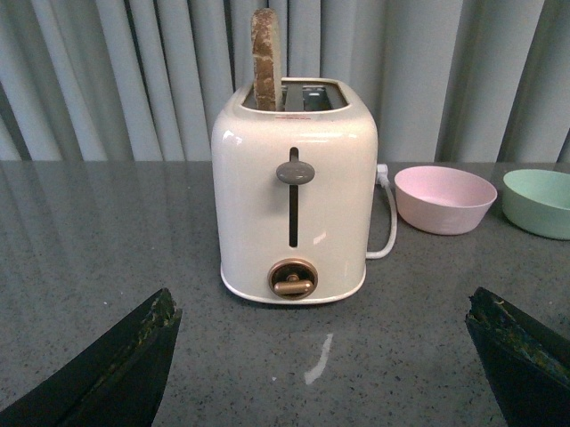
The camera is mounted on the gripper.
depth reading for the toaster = 8.5 in.
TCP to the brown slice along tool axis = 9.5 in.
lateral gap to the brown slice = Left 1.0 in.
